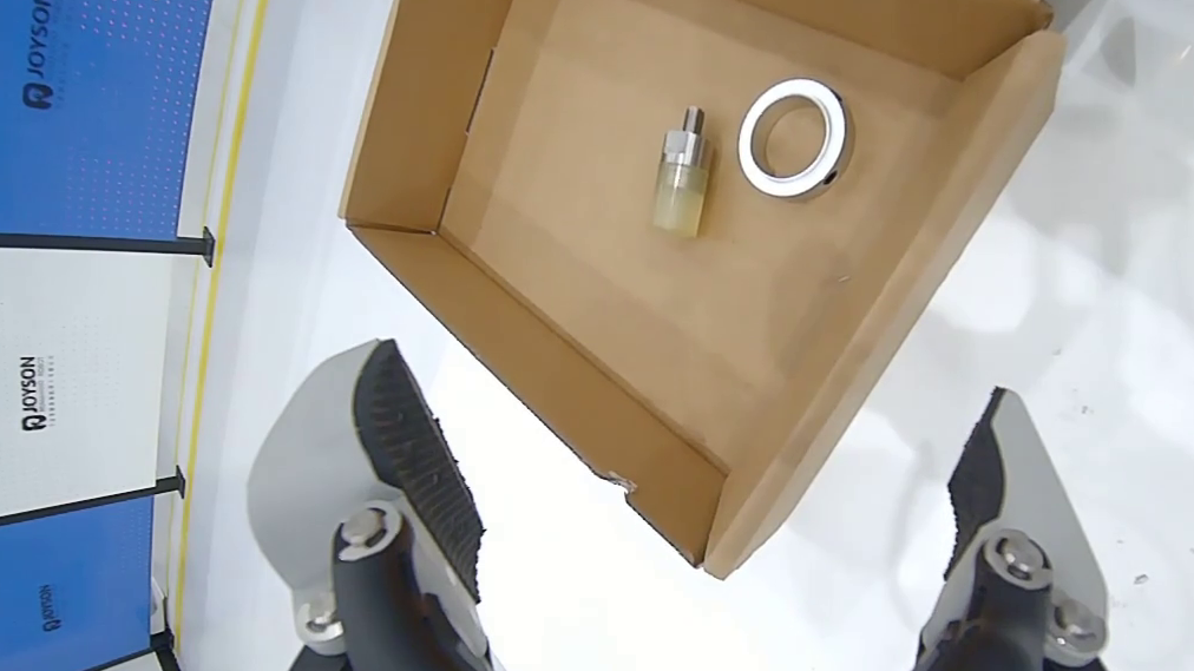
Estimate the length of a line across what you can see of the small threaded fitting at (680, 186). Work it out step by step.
Real span: about 6.1 cm
Edge pixels: (673, 232), (694, 106)
Span in the image = sqrt((694 - 673)^2 + (232 - 106)^2) = 128 px
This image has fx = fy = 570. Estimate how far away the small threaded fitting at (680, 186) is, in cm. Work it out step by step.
Depth = focal length * real span / span in the image = 570 * 6.1 / 128 = 27.2 cm
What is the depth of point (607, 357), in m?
0.321
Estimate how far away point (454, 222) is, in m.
0.384
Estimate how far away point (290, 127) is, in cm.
167.0
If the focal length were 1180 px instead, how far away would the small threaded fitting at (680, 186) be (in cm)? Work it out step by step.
Depth = focal length * real span / span in the image = 1180 * 6.1 / 128 = 56.2 cm
